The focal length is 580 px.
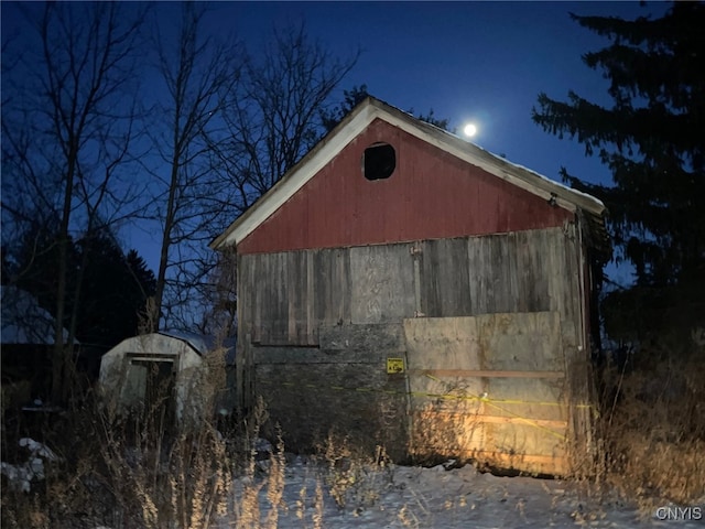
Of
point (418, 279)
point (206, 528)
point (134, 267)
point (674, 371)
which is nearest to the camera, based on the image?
point (206, 528)

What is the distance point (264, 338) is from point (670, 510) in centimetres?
702

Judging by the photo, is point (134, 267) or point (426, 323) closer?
point (426, 323)

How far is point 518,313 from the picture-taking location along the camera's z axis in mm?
8898

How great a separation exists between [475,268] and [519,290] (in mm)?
776

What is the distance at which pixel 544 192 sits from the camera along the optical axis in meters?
8.75

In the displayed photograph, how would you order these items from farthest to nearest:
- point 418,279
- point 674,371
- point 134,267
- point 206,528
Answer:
point 134,267 → point 418,279 → point 674,371 → point 206,528

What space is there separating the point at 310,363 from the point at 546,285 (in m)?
4.30

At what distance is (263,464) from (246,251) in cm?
417

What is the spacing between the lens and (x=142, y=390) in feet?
46.4

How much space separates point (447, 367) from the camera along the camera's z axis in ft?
30.5

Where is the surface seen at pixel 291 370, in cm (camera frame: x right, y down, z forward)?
(-112, 194, 1055)

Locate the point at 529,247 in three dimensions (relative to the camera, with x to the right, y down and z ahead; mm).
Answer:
(2727, -263, 8922)

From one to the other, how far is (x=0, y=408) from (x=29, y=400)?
9.86m

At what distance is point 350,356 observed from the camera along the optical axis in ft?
33.0

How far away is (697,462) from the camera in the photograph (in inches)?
270

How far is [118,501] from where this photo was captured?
19.7 ft

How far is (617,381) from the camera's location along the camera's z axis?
8172 mm

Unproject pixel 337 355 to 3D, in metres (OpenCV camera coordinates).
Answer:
(-0.26, 1.60, 10.16)

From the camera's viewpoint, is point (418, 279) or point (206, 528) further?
point (418, 279)

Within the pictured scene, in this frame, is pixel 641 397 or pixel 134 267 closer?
pixel 641 397

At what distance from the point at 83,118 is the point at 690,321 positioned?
17774 mm

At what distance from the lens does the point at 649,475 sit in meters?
6.80
